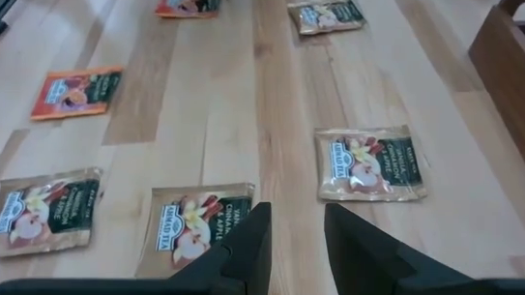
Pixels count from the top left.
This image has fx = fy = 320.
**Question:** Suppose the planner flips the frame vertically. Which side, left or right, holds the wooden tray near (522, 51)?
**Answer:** right

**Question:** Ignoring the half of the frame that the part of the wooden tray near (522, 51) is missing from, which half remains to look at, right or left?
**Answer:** right

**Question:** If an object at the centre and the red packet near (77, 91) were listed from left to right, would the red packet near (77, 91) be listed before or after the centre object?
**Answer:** before

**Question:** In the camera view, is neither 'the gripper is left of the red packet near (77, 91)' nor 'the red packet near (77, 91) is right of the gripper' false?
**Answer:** no

